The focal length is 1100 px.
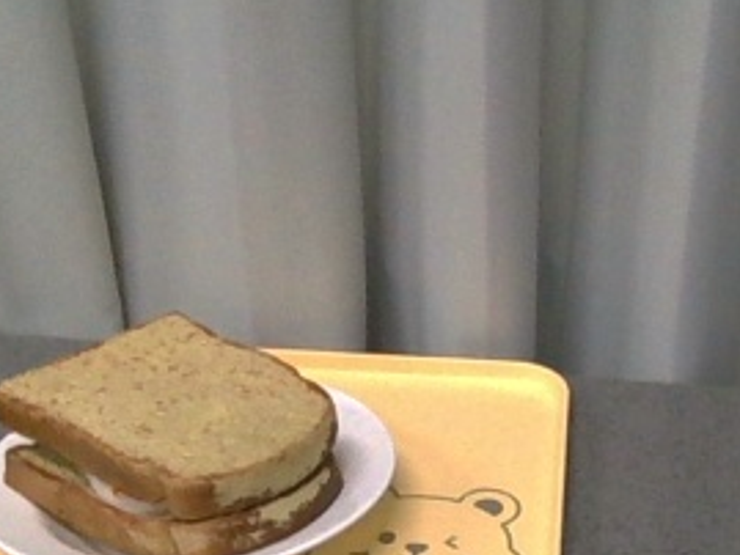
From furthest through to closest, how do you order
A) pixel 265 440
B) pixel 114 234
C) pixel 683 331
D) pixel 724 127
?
pixel 114 234, pixel 683 331, pixel 724 127, pixel 265 440

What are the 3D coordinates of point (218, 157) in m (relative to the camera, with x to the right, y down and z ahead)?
(-0.090, -0.070, 0.679)

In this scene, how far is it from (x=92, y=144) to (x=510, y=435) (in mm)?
322

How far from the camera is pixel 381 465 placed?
1.778 feet

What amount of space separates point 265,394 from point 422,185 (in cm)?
20.5

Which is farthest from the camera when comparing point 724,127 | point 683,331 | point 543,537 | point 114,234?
point 114,234

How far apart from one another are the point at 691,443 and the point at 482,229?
179 millimetres

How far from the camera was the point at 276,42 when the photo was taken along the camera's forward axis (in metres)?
0.641

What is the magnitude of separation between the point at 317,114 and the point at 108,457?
261 mm

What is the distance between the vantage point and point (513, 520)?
55.2cm

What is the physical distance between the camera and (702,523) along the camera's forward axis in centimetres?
54.9

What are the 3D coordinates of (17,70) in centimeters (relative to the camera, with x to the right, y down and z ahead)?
(-20.4, -11.9, 67.2)

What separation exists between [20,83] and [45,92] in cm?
1.4

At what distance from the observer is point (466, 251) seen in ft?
2.237

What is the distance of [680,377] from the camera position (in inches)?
27.14

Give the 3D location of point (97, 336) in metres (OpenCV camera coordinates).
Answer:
(-0.184, 0.042, 0.763)

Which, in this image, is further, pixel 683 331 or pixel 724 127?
pixel 683 331

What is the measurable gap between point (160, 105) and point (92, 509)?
27.6 centimetres

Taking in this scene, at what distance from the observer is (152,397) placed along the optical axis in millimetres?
531

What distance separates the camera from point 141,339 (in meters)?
0.582

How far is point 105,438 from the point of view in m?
0.498

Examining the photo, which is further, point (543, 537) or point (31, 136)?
point (31, 136)

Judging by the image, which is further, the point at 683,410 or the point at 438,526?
the point at 683,410
